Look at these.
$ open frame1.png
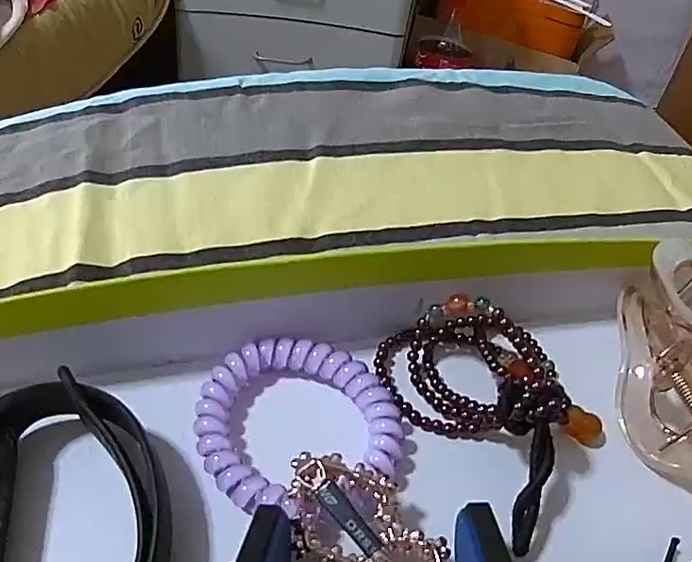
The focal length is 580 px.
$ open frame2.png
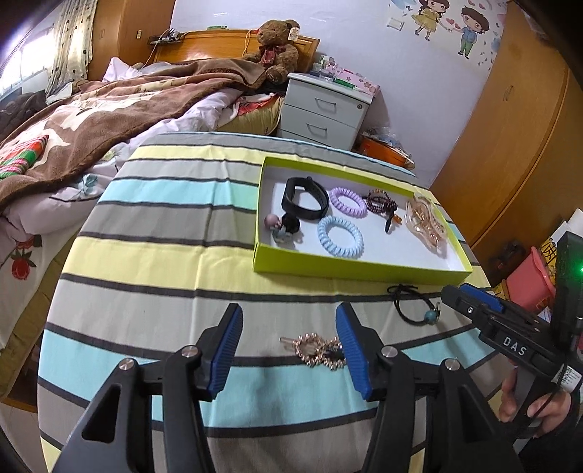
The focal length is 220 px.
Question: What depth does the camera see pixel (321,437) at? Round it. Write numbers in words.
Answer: Eleven centimetres.

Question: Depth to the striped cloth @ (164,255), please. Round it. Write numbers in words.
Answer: Eighteen centimetres.

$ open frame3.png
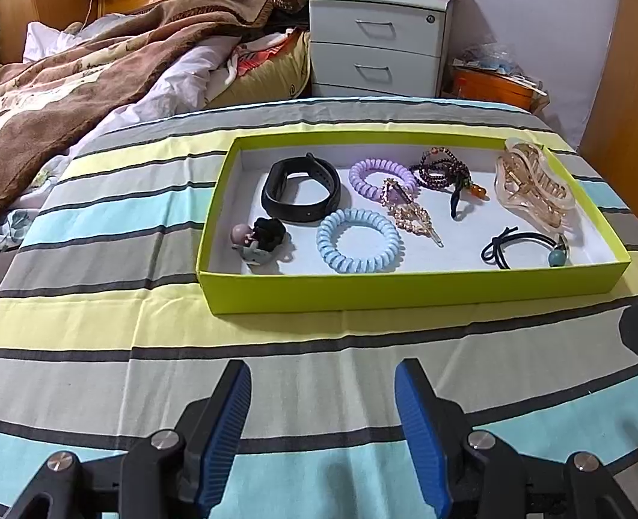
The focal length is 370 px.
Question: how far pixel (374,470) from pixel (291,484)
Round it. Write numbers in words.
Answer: Four centimetres.

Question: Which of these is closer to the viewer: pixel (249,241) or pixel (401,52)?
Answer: Pixel (249,241).

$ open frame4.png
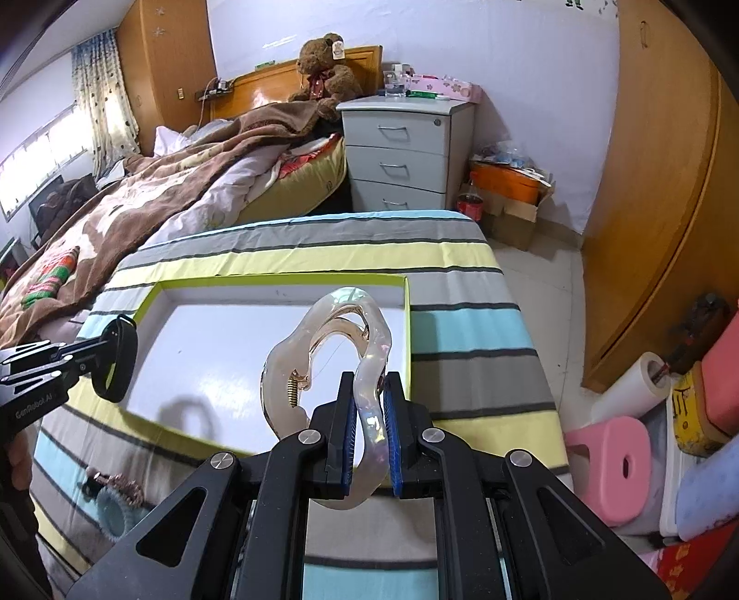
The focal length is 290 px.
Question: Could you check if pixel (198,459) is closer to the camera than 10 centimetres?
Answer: No.

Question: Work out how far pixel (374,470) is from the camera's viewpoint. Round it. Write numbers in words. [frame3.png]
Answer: Fourteen centimetres.

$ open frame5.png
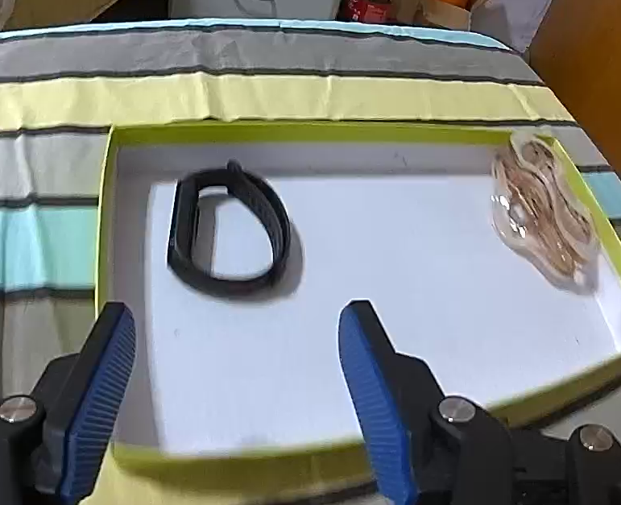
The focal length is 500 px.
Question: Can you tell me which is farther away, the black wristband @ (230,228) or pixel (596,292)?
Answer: Pixel (596,292).

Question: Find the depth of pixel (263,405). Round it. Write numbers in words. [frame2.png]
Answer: Twelve centimetres.

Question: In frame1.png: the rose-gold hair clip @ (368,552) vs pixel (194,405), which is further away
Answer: Pixel (194,405).

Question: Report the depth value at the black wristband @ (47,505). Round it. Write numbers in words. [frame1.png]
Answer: Twelve centimetres.

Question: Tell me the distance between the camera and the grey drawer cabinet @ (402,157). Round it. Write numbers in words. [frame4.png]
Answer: Eighty-five centimetres.

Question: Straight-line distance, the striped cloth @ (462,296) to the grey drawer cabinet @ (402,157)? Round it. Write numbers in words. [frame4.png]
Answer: Seventy-eight centimetres.

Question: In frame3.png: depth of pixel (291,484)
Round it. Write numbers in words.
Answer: Fourteen centimetres.

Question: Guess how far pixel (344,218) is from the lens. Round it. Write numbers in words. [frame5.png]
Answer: Twenty-five centimetres.

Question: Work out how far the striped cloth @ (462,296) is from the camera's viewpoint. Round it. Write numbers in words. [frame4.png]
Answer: Twenty-five centimetres.

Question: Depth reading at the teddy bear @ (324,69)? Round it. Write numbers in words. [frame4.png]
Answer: Eighty-four centimetres.

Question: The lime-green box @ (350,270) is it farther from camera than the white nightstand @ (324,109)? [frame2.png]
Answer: No.

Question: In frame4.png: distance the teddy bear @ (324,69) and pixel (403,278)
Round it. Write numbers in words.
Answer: One hundred sixteen centimetres.

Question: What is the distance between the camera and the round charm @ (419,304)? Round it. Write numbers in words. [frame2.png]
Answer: Twenty-one centimetres.

